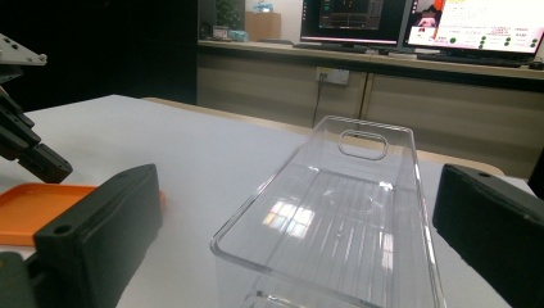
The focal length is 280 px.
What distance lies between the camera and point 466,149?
136.4cm

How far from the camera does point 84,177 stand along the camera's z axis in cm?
31.9

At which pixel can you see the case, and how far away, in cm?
[39,205], 26.6 cm

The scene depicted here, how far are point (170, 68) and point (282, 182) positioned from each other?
1401 millimetres

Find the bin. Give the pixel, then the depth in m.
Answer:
(340, 225), 0.265 m

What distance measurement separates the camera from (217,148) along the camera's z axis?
16.34 inches

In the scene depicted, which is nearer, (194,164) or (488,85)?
(194,164)

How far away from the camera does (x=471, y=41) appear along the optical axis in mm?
1424

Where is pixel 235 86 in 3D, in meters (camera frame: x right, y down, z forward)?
(-0.215, -0.413, 1.693)

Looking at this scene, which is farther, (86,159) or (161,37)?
(161,37)

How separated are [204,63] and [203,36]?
1.279 ft

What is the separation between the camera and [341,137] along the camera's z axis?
0.35 metres

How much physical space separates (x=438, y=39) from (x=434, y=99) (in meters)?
0.40

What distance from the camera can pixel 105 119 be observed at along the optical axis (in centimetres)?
49.6

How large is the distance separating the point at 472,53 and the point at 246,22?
2200 mm

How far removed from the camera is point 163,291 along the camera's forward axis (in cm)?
19.1

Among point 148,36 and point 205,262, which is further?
point 148,36

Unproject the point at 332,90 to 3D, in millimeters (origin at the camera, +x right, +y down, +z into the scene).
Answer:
(333, -343, 1490)

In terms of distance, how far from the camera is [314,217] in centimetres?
27.3
